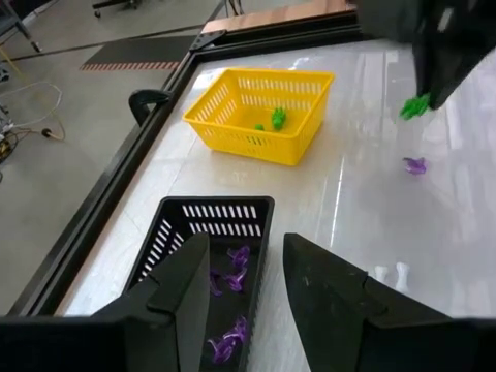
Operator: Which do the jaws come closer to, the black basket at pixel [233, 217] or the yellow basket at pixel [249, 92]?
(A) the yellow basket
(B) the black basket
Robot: (B) the black basket
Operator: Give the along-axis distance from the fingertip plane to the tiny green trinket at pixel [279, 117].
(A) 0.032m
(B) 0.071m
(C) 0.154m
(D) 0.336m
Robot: (D) 0.336m
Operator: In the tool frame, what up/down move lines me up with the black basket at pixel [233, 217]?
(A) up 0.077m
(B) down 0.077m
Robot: (B) down 0.077m
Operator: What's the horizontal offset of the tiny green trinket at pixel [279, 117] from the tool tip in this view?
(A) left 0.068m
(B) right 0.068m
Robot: (B) right 0.068m
